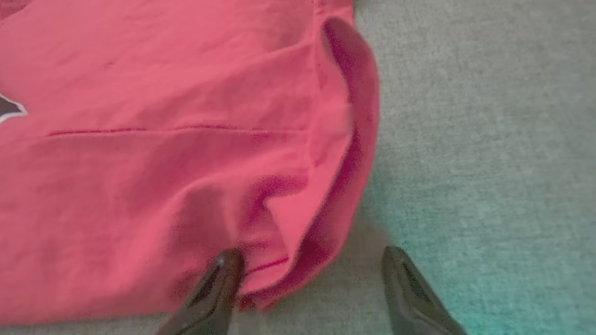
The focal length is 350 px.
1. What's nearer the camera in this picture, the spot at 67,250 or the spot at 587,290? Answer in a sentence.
Between the spot at 67,250 and the spot at 587,290, the lens is nearest to the spot at 587,290.
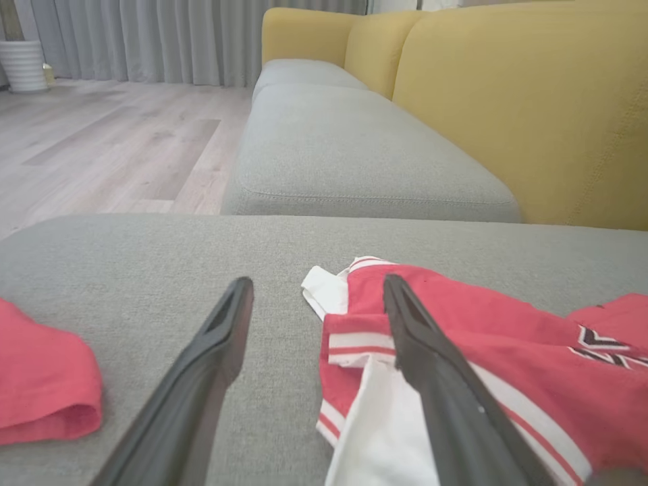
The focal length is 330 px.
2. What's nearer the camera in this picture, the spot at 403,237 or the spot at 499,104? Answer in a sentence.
Between the spot at 403,237 and the spot at 499,104, the lens is nearest to the spot at 403,237.
